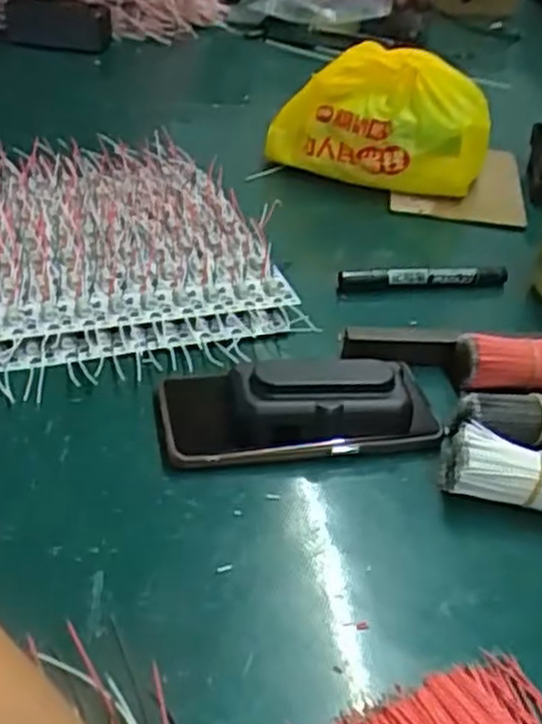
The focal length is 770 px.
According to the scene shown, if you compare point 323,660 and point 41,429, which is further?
point 41,429

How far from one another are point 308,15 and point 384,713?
0.95 m

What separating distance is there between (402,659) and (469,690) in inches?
1.36

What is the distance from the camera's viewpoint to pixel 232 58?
1.09m

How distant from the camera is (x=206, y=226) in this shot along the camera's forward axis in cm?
61.6

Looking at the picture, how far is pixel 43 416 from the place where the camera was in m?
0.45

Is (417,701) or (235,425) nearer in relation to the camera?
(417,701)

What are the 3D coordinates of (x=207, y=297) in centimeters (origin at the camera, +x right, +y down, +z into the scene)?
(-4.5, -4.5, 54.4)

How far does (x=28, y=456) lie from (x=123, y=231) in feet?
0.74

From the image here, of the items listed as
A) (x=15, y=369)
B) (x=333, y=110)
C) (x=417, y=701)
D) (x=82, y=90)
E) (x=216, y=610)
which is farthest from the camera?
(x=82, y=90)

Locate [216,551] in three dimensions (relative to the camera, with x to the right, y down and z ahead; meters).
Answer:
(-0.027, 0.094, 0.382)

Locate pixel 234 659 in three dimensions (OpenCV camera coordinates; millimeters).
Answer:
(-16, 130, 337)

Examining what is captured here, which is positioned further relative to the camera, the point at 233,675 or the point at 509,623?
the point at 509,623

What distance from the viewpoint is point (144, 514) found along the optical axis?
399 mm

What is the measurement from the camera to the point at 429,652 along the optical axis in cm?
35.1

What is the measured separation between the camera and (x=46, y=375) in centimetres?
48.9

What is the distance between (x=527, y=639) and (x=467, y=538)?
0.214ft

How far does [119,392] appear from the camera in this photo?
47.4 cm

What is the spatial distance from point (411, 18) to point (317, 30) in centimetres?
12.9

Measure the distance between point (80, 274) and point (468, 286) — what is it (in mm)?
296

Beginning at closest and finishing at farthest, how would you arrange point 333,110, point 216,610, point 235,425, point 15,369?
1. point 216,610
2. point 235,425
3. point 15,369
4. point 333,110

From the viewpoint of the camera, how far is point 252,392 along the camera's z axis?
0.44 meters

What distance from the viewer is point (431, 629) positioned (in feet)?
1.19
